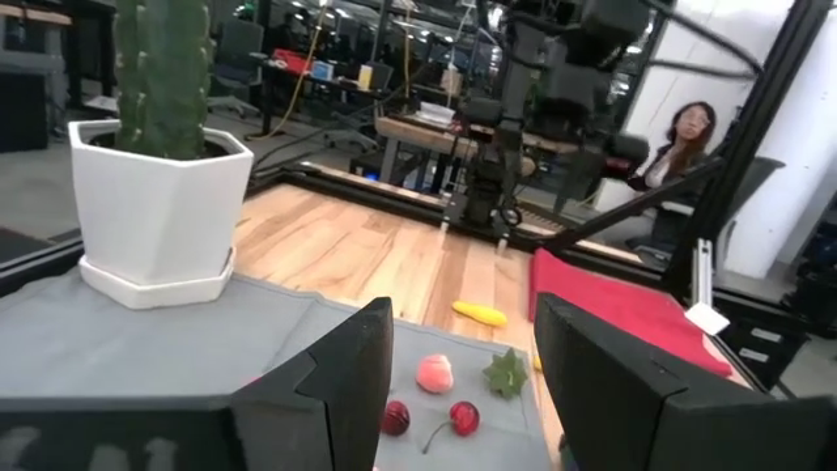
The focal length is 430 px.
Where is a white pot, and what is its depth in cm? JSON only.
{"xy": [158, 204], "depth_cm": 32.9}
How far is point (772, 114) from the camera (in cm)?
64.1
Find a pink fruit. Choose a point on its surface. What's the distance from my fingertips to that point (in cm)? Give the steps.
Where the fingertips would meet: pixel (462, 314), depth ≈ 11.0 cm
Pink fruit: pixel (434, 374), depth ≈ 35.5 cm
Forward = object depth − fingertip depth = 35.5 − 11.0 = 24.5 cm
Right of the fingertips ≈ 0.0 cm
Down from the fingertips ≈ 9.4 cm
Total distance = √(forward² + right² + down²) = √(24.5² + 0.0² + 9.4²) = 26.2 cm
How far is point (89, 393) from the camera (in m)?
0.276
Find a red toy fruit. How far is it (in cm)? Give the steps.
Pixel: (396, 414)
Edge pixels: (396, 401), (396, 436)
Size in the image = 436 − 401 = 35 px
True size ≈ 2.4 cm
Depth = focal length × true size ÷ size in the image = 430 × 2.4 ÷ 35 = 29.5 cm
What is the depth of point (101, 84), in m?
3.858
